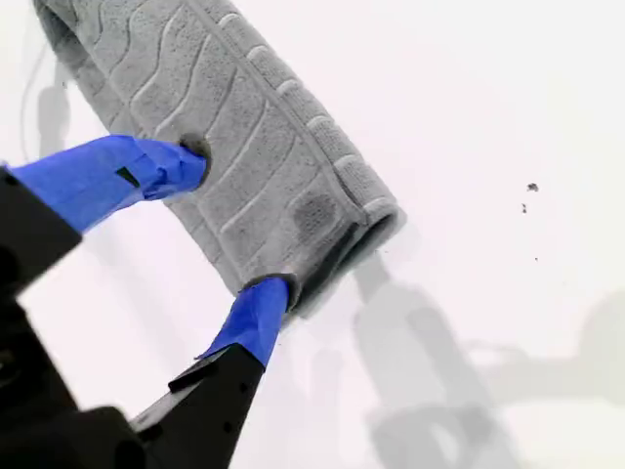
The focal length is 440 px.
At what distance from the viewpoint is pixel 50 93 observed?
0.37 meters

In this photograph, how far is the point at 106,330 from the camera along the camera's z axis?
13.53 inches

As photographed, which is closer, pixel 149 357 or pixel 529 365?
pixel 529 365

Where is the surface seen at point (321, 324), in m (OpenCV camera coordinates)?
(0.003, 0.047, 0.229)

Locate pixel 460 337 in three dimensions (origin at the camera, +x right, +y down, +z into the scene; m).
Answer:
(0.063, 0.045, 0.193)

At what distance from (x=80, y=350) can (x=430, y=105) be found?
0.33 metres

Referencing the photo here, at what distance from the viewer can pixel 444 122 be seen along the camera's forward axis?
18.9cm

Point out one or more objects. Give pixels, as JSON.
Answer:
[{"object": "flat towel", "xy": [245, 128]}]

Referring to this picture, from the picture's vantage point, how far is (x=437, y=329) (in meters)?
0.20

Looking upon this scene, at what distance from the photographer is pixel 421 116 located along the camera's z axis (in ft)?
0.64

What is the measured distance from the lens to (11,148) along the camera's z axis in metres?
0.41

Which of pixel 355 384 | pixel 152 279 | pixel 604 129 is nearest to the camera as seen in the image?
pixel 604 129

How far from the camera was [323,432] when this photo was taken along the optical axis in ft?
0.76

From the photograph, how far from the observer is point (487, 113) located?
0.18m

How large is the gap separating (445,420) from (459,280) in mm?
64

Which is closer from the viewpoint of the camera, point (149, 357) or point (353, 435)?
point (353, 435)

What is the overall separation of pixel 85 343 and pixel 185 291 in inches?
5.24

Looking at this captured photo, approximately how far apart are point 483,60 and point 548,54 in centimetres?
2.3
